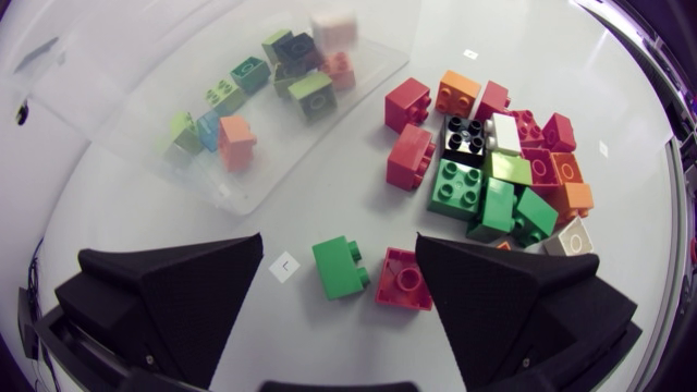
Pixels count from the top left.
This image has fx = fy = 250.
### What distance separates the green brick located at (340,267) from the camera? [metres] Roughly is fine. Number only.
0.12

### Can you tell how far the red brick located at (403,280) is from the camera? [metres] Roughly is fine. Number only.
0.13

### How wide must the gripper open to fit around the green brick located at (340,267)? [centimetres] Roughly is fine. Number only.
2

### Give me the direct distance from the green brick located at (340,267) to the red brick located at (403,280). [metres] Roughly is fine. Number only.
0.04

